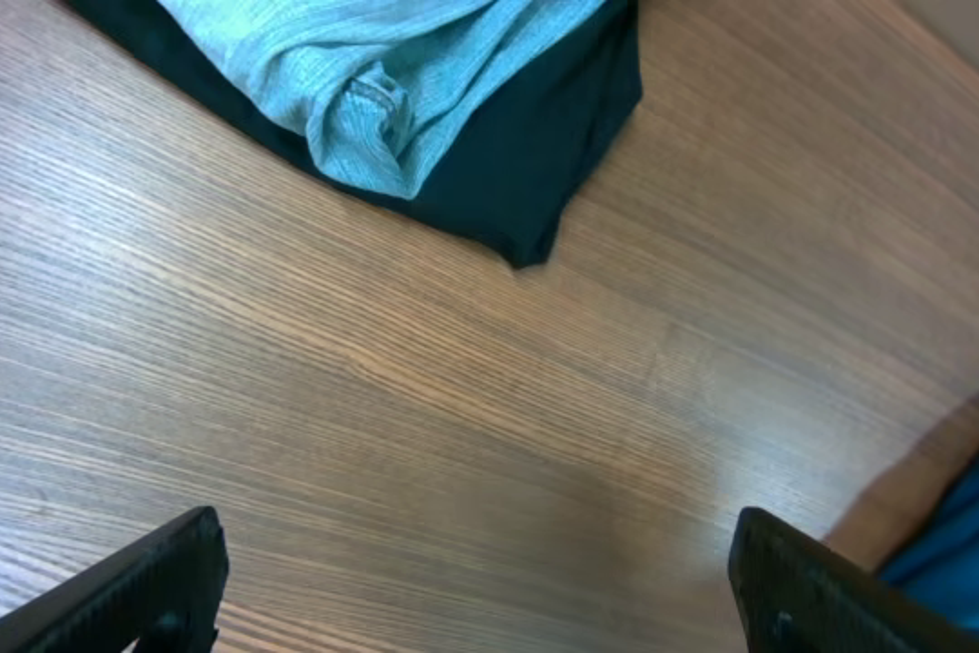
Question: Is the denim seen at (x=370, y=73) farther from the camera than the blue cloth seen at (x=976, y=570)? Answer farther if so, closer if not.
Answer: closer

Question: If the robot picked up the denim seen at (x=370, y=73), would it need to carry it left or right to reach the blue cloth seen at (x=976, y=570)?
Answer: right

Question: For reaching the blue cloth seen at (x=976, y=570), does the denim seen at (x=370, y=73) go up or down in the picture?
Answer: down

